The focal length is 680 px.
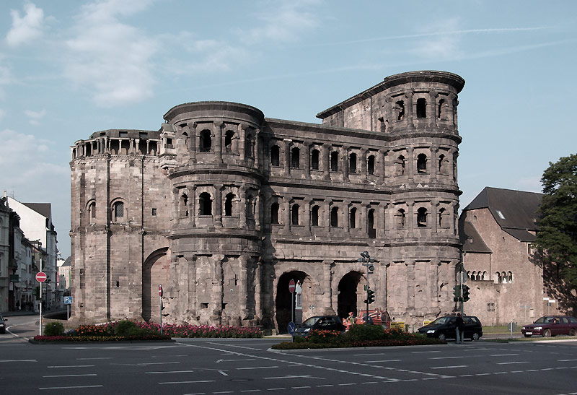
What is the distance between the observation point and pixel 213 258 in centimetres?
4691

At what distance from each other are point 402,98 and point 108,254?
2587 centimetres

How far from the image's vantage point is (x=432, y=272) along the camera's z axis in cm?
5291

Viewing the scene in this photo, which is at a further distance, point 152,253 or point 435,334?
point 152,253

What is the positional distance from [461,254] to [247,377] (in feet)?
131

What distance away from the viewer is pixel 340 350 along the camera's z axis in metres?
31.3

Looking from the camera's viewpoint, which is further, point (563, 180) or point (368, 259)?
point (563, 180)

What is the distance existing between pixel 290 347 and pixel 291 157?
2420 centimetres

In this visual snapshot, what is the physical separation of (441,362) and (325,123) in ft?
136

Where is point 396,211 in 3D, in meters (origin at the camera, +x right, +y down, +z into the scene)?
(8.71, 1.11, 55.16)

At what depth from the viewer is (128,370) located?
21.9 meters

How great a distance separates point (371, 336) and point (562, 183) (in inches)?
1551

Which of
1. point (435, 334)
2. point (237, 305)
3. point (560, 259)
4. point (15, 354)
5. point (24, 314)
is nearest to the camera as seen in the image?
point (15, 354)

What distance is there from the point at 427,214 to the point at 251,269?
15.2 metres

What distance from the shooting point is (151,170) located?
5212cm

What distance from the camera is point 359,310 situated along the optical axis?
53750 mm

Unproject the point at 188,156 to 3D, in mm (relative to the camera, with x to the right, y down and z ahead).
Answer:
(-7032, -2894, 48062)

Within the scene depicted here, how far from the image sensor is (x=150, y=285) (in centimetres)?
5141

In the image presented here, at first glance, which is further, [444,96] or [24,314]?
[24,314]

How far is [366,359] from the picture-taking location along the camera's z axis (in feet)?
88.0

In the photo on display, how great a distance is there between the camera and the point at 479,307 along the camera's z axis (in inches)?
2468

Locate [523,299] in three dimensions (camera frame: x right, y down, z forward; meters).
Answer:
(22.54, 9.77, 65.56)

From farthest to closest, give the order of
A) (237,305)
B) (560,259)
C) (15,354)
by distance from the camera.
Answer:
(560,259) → (237,305) → (15,354)
